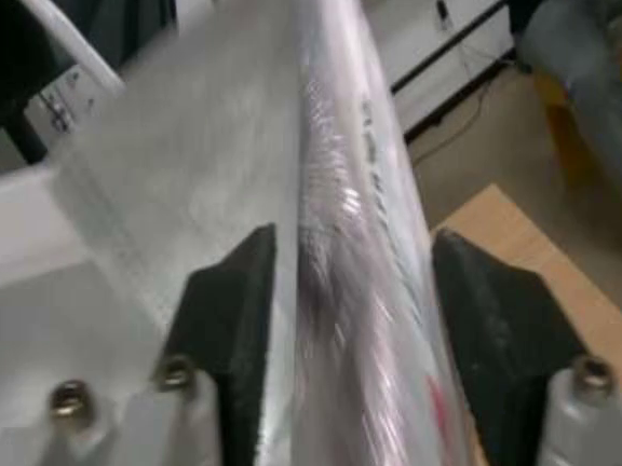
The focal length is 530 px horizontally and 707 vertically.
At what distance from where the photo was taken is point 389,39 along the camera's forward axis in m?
2.679

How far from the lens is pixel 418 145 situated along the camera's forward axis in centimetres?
276.8

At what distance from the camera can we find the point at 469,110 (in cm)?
272.2

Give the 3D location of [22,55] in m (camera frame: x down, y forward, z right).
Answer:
(-0.282, 1.107, -0.610)

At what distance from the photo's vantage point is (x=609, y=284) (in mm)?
1488

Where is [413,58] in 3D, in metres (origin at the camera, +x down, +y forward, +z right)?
(-0.675, 2.724, 0.533)

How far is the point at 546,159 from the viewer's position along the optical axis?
206.6 centimetres

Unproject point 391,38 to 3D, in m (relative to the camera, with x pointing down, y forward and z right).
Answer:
(-0.742, 2.680, 0.414)

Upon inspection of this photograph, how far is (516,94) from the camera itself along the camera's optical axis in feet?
8.413

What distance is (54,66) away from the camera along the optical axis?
121.7cm

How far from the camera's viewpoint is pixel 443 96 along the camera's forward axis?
9.190 feet

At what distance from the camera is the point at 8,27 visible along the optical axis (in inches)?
42.84
